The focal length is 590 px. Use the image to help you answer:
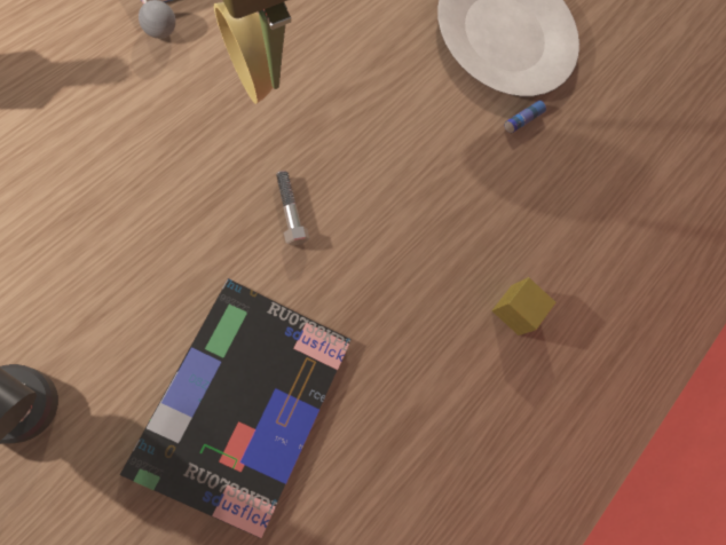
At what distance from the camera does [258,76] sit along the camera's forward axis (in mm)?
495

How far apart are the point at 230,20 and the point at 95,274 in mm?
322

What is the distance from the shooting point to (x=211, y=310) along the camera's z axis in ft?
2.132

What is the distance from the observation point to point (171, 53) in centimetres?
73.1

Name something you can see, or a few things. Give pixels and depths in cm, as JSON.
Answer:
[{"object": "plate", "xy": [511, 41], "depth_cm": 86.1}, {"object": "ball", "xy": [157, 18], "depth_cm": 69.5}, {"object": "battery", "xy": [525, 117], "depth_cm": 81.5}, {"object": "book", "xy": [238, 409], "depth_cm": 63.1}]

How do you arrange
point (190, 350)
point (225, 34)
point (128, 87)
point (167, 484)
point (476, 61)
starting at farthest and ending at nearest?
point (476, 61), point (128, 87), point (190, 350), point (167, 484), point (225, 34)

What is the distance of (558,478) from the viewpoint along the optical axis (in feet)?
2.340

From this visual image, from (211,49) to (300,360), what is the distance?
0.407 metres

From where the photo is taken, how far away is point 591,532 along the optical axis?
704mm

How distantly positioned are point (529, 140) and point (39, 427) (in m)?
0.690

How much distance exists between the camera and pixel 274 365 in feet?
2.137

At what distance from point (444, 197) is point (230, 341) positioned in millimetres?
331

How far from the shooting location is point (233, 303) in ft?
2.157

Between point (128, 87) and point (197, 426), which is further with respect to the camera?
point (128, 87)

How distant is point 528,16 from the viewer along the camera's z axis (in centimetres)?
88.2

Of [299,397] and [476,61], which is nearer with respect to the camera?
[299,397]

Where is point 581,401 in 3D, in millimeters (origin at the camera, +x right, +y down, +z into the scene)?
(275, 163, 747)

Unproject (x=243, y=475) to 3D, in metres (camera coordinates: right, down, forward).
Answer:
(-0.125, 0.212, 0.615)
